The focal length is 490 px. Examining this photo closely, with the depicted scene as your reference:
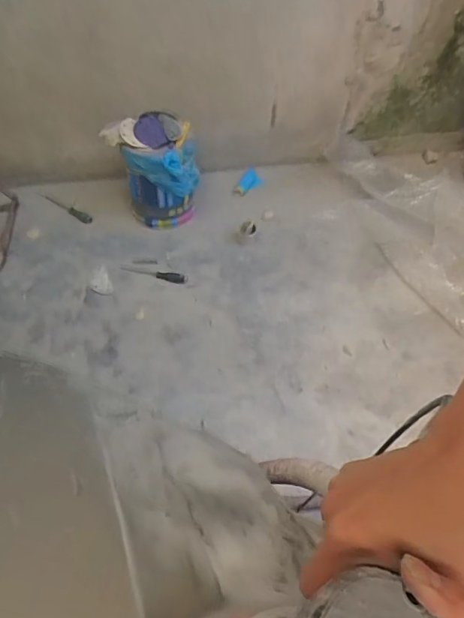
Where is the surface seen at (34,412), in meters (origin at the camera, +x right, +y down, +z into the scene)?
(-0.194, 0.102, 0.479)

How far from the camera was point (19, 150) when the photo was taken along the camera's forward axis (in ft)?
6.177

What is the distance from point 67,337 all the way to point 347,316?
3.029ft

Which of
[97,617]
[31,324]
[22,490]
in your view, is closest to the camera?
[97,617]

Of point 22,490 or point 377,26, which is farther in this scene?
point 377,26

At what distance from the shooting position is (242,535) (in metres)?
0.422

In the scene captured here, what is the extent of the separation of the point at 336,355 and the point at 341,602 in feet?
4.524

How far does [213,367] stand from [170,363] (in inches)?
5.42

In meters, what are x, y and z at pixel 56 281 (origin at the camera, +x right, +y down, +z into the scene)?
(-0.626, -0.098, 1.746)

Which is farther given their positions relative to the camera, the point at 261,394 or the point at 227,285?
the point at 227,285

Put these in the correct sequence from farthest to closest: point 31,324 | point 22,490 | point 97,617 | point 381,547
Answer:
point 31,324, point 22,490, point 97,617, point 381,547

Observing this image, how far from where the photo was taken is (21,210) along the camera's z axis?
1.861m

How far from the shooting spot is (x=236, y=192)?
6.638 feet

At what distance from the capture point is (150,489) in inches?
17.16

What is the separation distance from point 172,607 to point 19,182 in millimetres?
1944

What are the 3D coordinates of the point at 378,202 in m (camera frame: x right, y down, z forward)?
(0.582, -0.424, 1.949)

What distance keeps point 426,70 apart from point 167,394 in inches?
62.27

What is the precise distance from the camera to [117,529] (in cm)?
39.4

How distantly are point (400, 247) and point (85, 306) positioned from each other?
1.157m

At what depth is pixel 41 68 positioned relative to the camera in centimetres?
164.5

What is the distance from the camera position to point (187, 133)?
5.741ft

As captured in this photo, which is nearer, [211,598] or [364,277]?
[211,598]

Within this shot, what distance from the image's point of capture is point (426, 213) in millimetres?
1915
